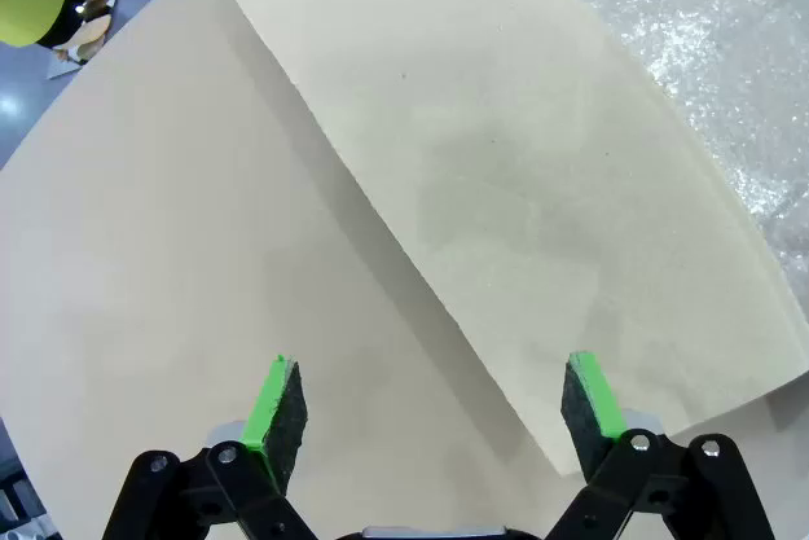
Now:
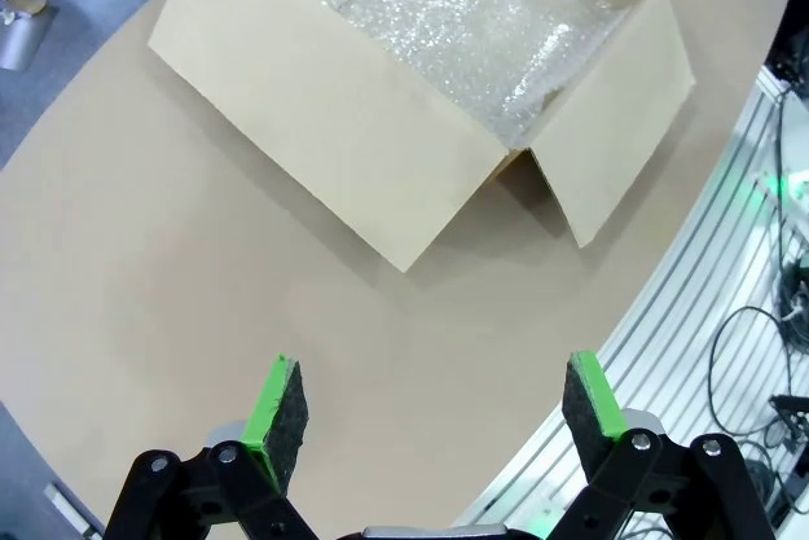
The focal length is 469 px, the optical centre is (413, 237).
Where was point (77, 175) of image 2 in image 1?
[104, 163]
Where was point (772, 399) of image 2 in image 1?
out of view
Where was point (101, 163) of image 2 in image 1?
[136, 154]
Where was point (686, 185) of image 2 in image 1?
out of view
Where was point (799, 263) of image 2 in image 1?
out of view
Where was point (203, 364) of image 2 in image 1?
hidden
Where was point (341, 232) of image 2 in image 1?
[477, 369]
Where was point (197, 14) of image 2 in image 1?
out of view
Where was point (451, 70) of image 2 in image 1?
[714, 131]
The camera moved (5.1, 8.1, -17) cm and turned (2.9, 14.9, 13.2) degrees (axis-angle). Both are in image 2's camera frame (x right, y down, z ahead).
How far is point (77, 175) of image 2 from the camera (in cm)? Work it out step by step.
Match in image 1: (104, 163)
Lens distortion: too large to triangulate
Depth: about 38.4 cm
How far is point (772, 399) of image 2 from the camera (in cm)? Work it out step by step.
Match in image 1: out of view, so can't triangulate
Depth: about 52.6 cm
